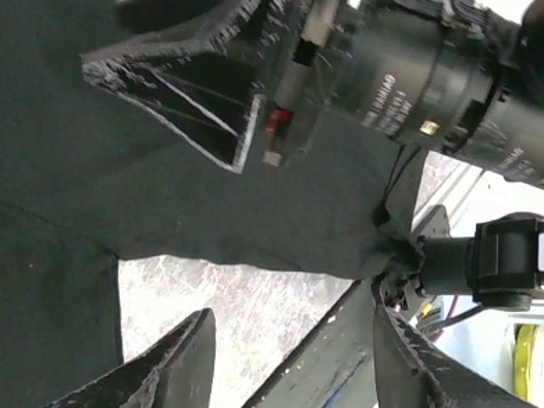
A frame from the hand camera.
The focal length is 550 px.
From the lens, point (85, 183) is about two hundred eighty millimetres away.
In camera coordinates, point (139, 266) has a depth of three hundred ten millimetres.
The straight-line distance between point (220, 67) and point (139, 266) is one hundred forty-five millimetres.
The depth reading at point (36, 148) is two hundred sixty-three millimetres.
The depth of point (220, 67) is two hundred seven millimetres.
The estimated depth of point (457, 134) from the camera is two hundred six millimetres.
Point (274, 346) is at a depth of three hundred ninety-nine millimetres.
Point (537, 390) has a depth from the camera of eight hundred eighty-four millimetres.
